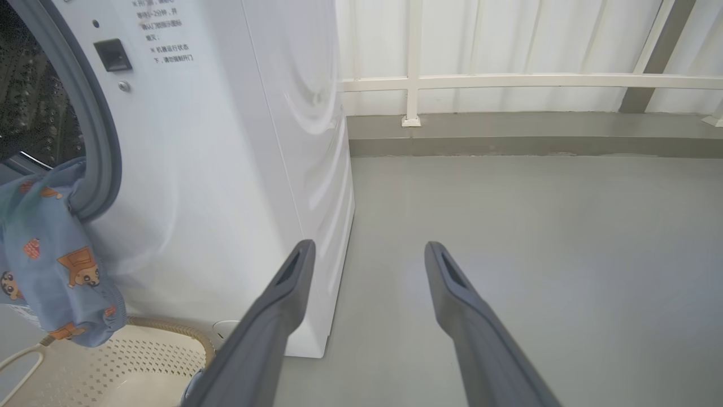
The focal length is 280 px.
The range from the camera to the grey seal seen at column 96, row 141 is 24.4cm.
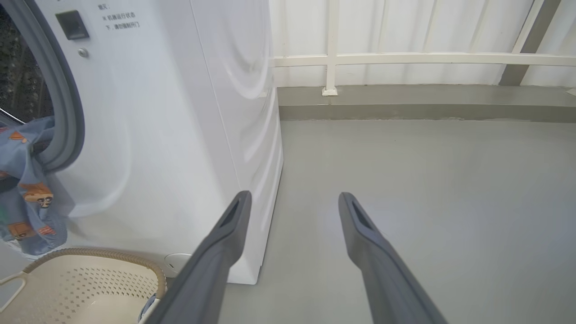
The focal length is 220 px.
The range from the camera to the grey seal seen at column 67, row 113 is 23.5cm.
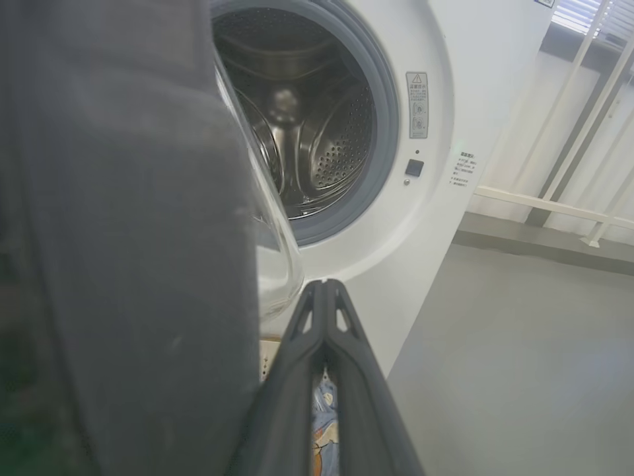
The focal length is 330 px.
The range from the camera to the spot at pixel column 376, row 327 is 56.5cm.
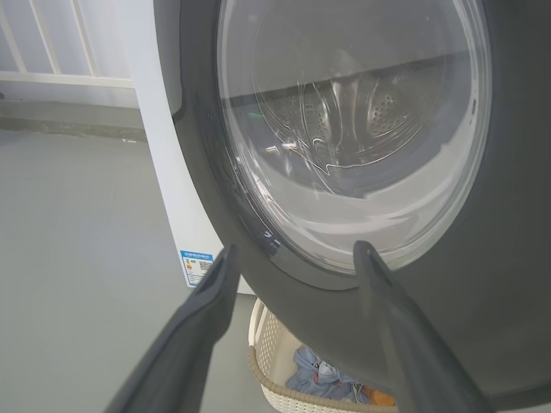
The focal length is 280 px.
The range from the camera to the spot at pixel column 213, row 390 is 48.9cm.
